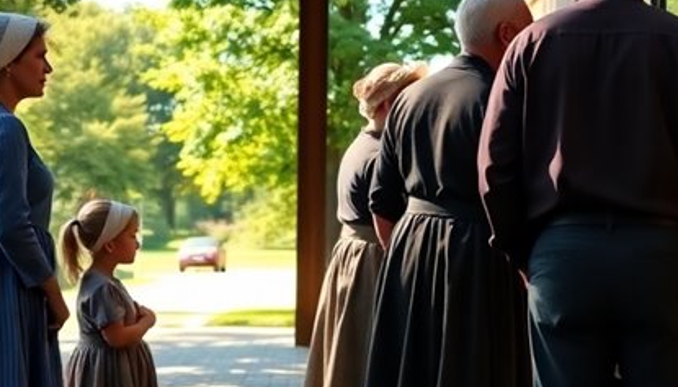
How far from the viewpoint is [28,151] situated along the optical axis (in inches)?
229

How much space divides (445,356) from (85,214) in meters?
1.45

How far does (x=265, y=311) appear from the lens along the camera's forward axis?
111 feet

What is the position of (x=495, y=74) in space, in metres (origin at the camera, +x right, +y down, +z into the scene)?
(0.45, -0.34, 5.40)

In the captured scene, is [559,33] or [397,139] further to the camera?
[397,139]

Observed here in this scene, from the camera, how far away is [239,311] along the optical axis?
112 ft

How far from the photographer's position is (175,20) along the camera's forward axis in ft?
106

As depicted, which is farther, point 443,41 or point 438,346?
point 443,41

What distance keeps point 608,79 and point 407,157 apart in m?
1.09

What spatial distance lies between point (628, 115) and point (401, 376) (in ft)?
3.91

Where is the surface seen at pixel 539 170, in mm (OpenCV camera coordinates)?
(516, -60, 4839)

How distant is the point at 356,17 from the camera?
30.3 metres

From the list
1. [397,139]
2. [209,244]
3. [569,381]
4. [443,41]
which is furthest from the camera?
[209,244]

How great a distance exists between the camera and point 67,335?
24.5m

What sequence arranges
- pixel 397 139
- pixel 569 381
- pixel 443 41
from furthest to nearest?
pixel 443 41, pixel 397 139, pixel 569 381

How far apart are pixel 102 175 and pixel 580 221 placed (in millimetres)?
75280

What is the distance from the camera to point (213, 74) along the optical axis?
1213 inches

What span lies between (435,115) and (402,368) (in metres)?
0.75

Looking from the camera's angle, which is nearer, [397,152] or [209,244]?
[397,152]

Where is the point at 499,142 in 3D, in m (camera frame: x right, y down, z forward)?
(0.42, -0.13, 4.89)

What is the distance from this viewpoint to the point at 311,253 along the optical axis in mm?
17824

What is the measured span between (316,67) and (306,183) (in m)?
1.08

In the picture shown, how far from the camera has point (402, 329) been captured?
561 cm
